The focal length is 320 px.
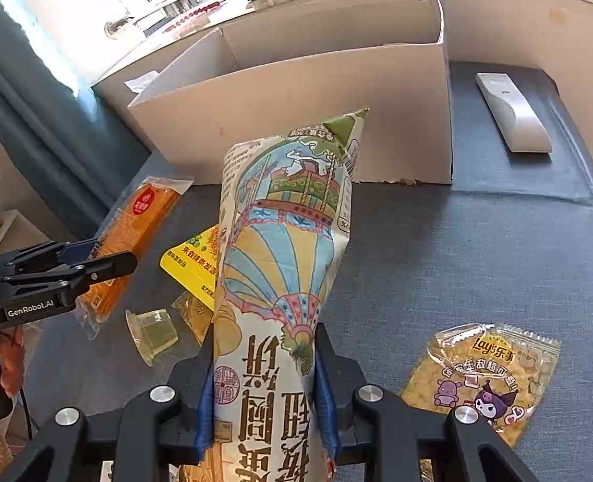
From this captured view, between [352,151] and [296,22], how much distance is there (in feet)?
1.055

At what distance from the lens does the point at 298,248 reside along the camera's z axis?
0.101 m

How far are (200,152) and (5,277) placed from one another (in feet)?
0.698

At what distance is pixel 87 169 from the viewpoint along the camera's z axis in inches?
24.35

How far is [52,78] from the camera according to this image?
447mm

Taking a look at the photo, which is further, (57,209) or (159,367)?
(57,209)

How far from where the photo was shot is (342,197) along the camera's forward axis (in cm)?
11.6

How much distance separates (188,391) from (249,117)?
22.0 cm

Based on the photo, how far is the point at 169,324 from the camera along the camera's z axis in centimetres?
22.1

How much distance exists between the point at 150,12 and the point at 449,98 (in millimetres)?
952

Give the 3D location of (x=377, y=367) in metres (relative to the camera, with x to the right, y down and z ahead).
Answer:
(0.050, 0.075, 0.177)

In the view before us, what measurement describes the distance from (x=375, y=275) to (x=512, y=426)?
0.442 feet

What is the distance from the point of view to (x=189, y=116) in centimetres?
26.0

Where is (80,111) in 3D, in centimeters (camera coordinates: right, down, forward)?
(-44.8, -28.2, 52.7)

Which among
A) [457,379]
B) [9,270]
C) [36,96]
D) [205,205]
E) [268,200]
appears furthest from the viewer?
[36,96]

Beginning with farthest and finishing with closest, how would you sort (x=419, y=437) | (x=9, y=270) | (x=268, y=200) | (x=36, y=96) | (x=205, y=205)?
(x=36, y=96), (x=205, y=205), (x=9, y=270), (x=268, y=200), (x=419, y=437)

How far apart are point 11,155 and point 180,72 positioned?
74.1 centimetres

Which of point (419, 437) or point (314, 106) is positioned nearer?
point (419, 437)

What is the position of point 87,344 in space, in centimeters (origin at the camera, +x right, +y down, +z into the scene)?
(-20.6, 10.3, 25.9)

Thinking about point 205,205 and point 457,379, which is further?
point 205,205

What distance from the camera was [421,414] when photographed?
0.075 meters

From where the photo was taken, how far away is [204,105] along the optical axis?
9.66 inches

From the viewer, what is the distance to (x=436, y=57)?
0.159 meters
